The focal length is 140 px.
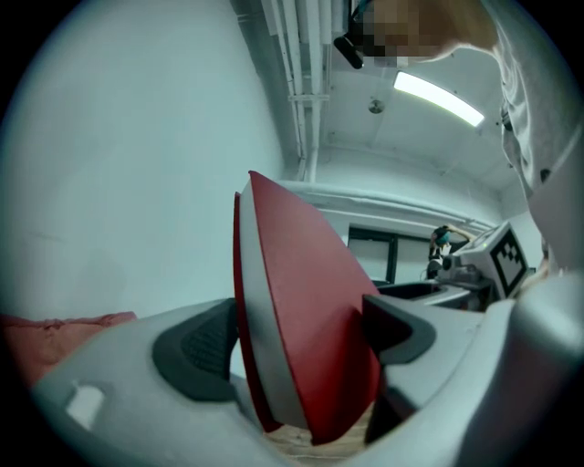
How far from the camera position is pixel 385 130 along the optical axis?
170.6 centimetres

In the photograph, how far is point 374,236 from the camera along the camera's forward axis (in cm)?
219.1

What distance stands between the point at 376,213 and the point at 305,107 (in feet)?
6.207

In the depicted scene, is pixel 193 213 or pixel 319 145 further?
pixel 319 145

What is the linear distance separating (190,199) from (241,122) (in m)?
0.764

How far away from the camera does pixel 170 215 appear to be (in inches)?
20.54

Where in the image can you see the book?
(301, 338)

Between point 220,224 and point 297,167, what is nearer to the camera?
point 220,224

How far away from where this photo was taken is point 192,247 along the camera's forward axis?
69.2 cm

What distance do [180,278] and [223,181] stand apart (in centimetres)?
69.1

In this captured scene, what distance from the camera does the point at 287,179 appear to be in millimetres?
2157

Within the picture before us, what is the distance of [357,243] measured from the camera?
224.6 cm

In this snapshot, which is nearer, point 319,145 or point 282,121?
point 282,121

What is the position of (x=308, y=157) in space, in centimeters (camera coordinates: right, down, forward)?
(18.4, -122.6, 205.3)

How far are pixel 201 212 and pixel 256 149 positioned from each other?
0.892 metres

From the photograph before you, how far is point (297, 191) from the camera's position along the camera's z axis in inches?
69.83

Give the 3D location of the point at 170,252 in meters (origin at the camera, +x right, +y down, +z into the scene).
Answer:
(-0.641, 0.098, 0.541)

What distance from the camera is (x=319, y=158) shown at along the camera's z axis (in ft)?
6.940
